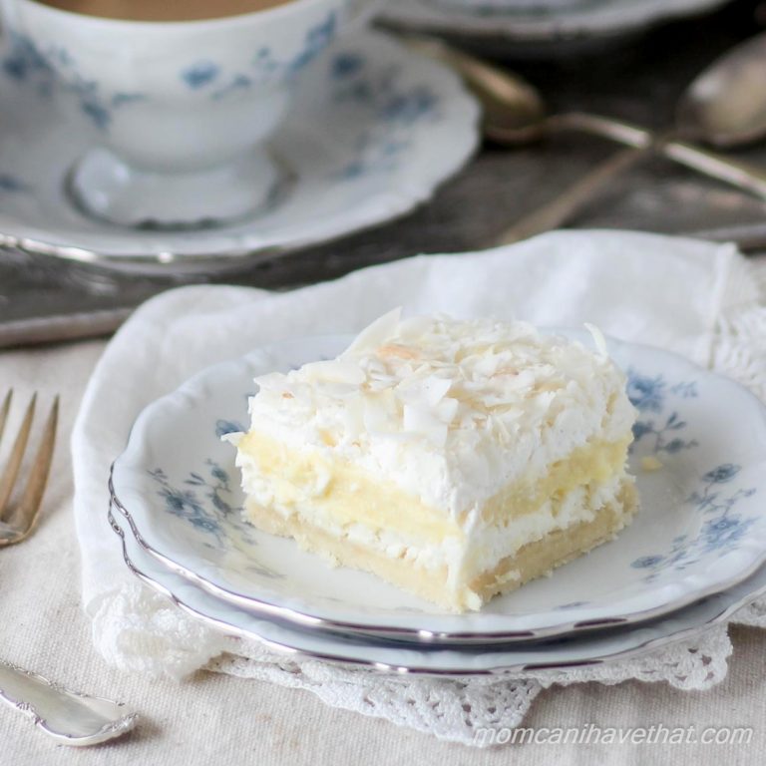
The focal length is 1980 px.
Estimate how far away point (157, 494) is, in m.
0.458
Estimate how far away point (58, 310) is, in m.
0.596
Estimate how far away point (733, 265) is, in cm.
57.8
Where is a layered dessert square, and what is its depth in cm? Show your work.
Pixel: (444, 455)
Endpoints: (237, 461), (626, 452)
Size in the image = √((626 − 237)² + (461 − 452)²) = 389 px
Actual size ≈ 8.8 cm
Depth = focal length × actual size / size in the image = 1980 × 8.8 / 389 = 44.8 cm
